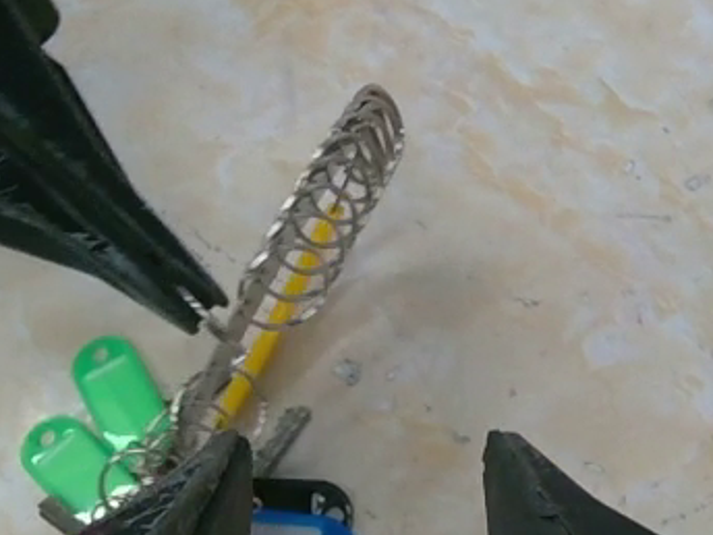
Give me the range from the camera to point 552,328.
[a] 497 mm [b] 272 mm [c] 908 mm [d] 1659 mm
[b]
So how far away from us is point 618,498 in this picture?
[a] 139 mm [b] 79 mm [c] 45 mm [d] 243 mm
[d]
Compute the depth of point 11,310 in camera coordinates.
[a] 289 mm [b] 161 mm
[a]
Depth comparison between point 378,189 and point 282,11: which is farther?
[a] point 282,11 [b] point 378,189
[a]
